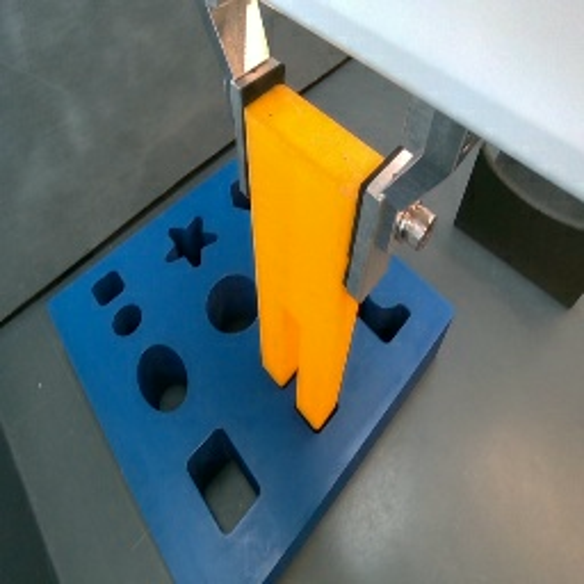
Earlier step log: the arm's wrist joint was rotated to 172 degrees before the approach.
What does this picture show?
A metal gripper is holding an orange-yellow forked piece over a blue board that has holes of various shapes, including a star and several rounded ones, on a grey surface.
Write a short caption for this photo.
A gripper holds a yellow-orange two-pronged piece at a blue board with shaped holes.
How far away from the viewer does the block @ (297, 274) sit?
about 6.2 inches
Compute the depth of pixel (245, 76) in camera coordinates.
about 5.3 inches
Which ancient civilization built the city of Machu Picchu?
The Inca civilization built Machu Picchu.
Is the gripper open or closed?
The gripper is closed on the orange-yellow piece, with its jaws held apart by it.
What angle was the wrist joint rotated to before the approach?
It was rotated to 172 degrees.
